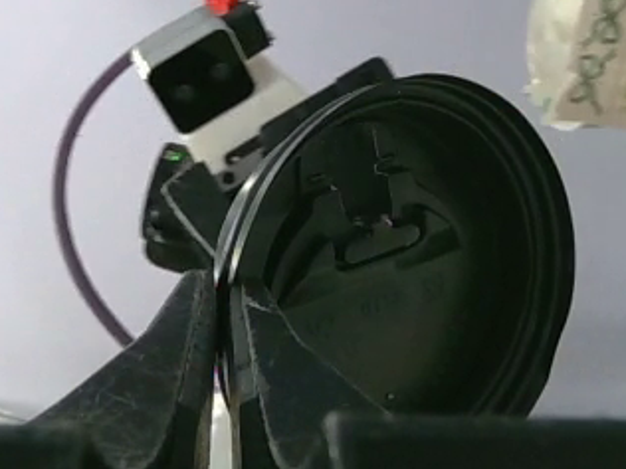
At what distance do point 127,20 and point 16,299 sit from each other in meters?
0.394

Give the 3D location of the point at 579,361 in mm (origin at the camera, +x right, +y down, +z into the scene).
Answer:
(287, 136, 885)

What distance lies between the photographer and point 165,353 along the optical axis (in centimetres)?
9.8

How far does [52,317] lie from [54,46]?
347 millimetres

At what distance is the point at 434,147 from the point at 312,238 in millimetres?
35

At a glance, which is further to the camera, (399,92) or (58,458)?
(399,92)

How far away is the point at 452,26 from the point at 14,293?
609 mm

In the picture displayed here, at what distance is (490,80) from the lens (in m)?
0.757

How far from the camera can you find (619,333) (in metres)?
0.863

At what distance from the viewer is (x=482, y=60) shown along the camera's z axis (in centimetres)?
74.9

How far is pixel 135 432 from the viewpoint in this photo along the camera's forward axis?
0.073 meters

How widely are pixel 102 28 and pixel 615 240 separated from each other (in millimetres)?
565

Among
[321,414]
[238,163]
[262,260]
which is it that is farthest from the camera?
[238,163]

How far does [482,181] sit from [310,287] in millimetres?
47

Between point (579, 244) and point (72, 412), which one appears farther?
point (579, 244)

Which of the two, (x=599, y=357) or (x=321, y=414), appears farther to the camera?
(x=599, y=357)

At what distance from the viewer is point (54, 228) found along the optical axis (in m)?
0.898

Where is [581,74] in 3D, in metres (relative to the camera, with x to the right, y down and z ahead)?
(0.133, -0.081, 0.399)

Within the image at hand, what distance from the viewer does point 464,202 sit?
17.8 cm

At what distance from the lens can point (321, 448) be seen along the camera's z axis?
0.114 ft

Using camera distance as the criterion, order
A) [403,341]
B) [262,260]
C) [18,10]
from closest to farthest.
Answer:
[262,260], [403,341], [18,10]

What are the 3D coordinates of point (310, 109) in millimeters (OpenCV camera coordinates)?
(-2, -54, 334)

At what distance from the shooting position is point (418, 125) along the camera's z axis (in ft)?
0.552
